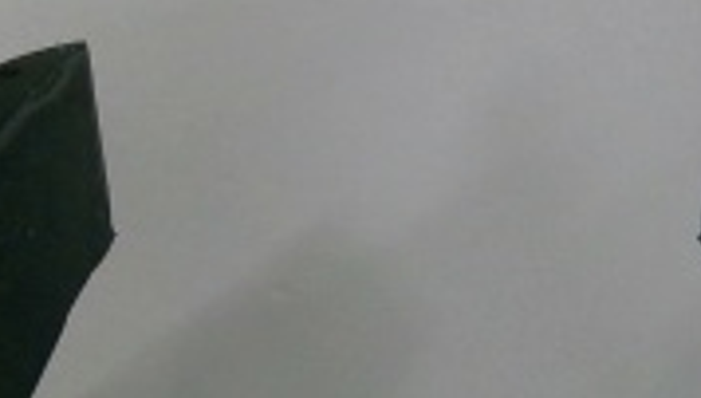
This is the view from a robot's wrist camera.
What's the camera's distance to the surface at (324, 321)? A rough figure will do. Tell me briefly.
Roughly 14 cm.

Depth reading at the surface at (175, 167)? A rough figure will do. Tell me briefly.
Estimated at 15 cm.

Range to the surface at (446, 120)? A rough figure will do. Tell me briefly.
16 cm or so.

